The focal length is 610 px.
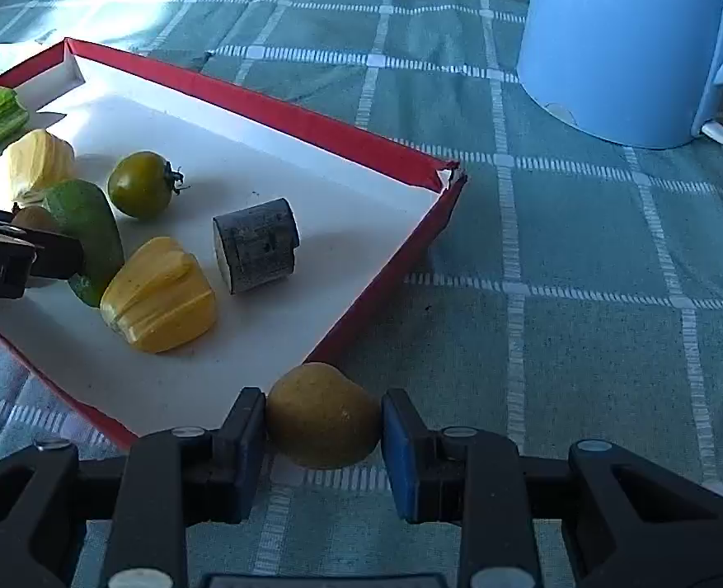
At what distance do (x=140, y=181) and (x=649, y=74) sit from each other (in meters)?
0.31

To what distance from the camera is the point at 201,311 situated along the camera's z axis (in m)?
0.26

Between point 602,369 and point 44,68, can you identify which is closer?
point 602,369

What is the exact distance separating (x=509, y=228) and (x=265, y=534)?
7.83 inches

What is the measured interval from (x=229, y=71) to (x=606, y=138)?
265mm

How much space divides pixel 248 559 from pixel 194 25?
427mm

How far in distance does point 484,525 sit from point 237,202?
0.887ft

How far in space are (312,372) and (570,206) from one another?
9.63 inches

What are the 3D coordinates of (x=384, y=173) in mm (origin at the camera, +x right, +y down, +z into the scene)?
(12, -61, 311)

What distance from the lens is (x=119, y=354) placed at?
25.4 centimetres

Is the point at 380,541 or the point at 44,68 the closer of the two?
the point at 380,541

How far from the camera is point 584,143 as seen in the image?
1.241 ft

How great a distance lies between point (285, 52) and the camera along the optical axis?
0.43 m

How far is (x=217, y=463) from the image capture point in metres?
0.10

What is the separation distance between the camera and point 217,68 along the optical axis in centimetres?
41.5

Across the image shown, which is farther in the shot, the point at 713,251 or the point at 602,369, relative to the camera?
the point at 713,251

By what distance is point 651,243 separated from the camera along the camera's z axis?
1.044 feet

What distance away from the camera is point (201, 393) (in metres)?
0.24

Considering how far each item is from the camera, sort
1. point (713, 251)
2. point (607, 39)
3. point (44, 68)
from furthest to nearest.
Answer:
point (44, 68), point (607, 39), point (713, 251)

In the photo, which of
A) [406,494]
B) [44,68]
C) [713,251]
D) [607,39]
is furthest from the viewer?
[44,68]

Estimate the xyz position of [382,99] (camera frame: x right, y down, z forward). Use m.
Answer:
(0.014, -0.128, 0.394)

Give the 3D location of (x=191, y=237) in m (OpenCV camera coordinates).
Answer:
(-0.085, -0.028, 0.301)

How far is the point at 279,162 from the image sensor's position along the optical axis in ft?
1.11
